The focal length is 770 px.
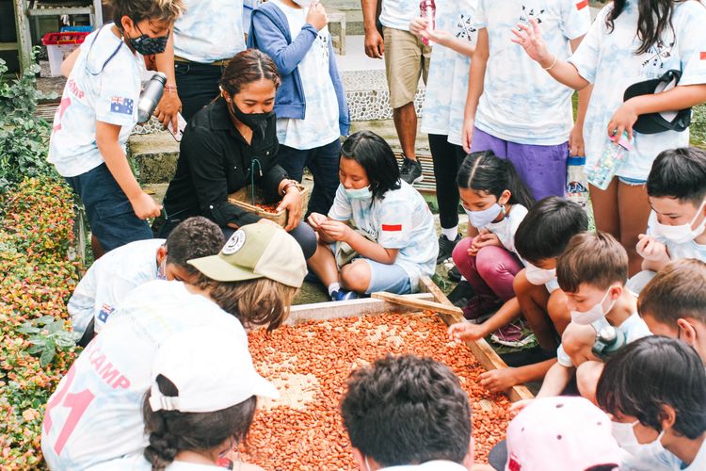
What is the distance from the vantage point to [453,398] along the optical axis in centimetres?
177

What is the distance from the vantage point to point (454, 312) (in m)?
3.52

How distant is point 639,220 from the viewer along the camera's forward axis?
129 inches

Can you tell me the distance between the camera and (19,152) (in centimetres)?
429

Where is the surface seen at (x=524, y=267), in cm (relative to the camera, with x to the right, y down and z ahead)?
(80, 15, 357)

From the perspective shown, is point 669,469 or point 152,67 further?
point 152,67

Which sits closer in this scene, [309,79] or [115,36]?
[115,36]

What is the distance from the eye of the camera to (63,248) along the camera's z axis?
3658 mm

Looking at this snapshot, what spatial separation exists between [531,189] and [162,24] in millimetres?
1884

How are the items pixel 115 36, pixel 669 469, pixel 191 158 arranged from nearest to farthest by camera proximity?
1. pixel 669 469
2. pixel 115 36
3. pixel 191 158

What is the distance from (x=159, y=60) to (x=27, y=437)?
2.36 meters

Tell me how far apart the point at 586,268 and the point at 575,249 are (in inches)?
3.7

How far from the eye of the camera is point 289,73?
13.6 feet

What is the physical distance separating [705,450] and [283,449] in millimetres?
1440

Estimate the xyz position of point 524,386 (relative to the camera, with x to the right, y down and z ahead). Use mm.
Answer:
(686, 603, 3066)

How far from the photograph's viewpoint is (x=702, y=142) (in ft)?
21.7

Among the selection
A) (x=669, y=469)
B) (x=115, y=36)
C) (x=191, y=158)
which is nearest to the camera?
(x=669, y=469)

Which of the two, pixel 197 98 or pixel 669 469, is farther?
pixel 197 98

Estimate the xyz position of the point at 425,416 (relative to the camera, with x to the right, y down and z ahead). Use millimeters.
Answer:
(164, 408, 1729)

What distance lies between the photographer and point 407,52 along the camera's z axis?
5.07 metres

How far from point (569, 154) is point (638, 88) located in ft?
2.17

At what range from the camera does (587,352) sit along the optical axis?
275cm

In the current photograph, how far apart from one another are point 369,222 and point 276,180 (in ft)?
1.78
